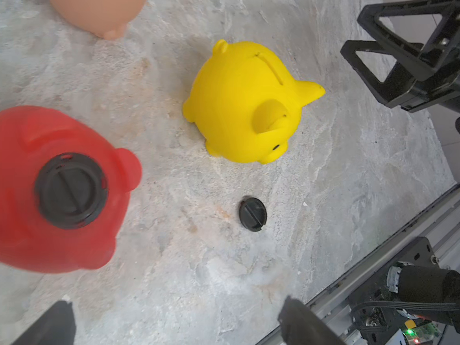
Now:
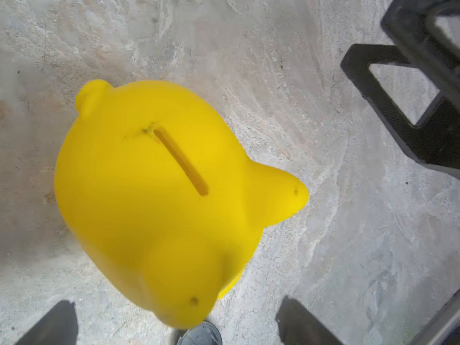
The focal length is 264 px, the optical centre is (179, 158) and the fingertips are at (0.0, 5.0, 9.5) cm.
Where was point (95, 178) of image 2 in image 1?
[232, 75]
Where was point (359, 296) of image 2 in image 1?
[347, 207]
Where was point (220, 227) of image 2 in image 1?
[285, 105]
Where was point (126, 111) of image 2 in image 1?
[243, 50]
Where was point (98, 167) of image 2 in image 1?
[234, 70]
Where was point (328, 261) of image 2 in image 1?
[327, 181]
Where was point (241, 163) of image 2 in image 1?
[292, 80]
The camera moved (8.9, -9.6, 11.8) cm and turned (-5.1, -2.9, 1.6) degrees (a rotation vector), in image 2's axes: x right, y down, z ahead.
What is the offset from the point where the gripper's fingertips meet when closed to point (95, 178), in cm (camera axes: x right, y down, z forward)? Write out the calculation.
In image 1: (232, 75)
Lens distortion: small
Corrected for the turn = (232, 75) rotated by (5.1, 2.9, -1.6) degrees = (245, 45)
Disparity in x = 245 − 95 = 150 px
Pixels from centre = 245 − 179 = 66 px
Depth = (focal length × move right − pixels from centre × move ahead) / disparity = (264 × 8.9 − 66 × 11.8) / 150 = (2349.6 − 778.8) / 150 = 1570.8 / 150 = 10.5 cm
Right of the camera = (x − centre x) × depth / focal length = (95 − 179) × 10.5 / 264 = -3.3 cm
Down from the camera = (y − centre y) × depth / focal length = (178 − 158) × 10.5 / 264 = 0.8 cm
From the fingertips = (right, down, depth) − fingertips = (-3.3, 0.8, 10.5) − (0.0, 5.0, 9.5) = (-3.3, -4.2, 1.0) cm
Between the fingers? no
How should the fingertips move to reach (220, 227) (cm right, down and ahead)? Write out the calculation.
In image 1: (285, 105)
Lens distortion: small, but non-square pixels can throw off triangulation
Depth ≈ 11.1 cm
Right of the camera ≈ 1.7 cm
Down from the camera ≈ 2.7 cm
From the fingertips = (right, down, depth) − fingertips = (1.7, 2.7, 11.1) − (0.0, 5.0, 9.5) = (1.7, -2.3, 1.6) cm
Between the fingers? no
